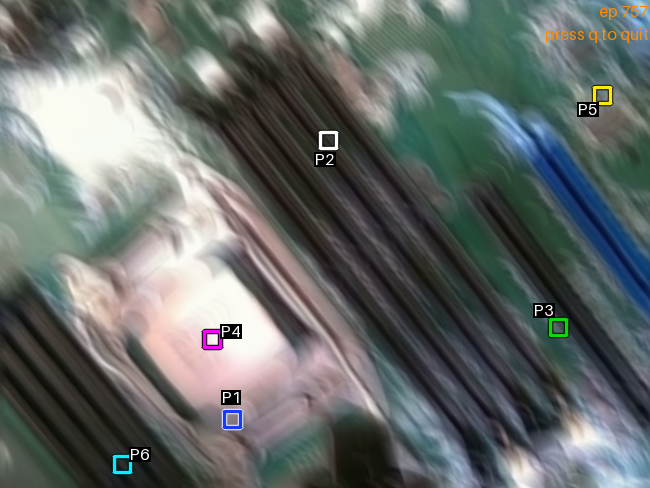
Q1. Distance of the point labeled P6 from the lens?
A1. 22.6 cm.

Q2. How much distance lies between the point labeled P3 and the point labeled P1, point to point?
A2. 10.9 cm.

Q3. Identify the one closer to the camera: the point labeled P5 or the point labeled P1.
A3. The point labeled P5.

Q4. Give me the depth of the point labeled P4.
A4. 20.6 cm.

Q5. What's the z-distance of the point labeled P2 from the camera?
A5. 19.1 cm.

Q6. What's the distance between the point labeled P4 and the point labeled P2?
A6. 7.4 cm.

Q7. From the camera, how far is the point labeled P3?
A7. 19.6 cm.

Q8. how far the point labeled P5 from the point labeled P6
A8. 20.0 cm.

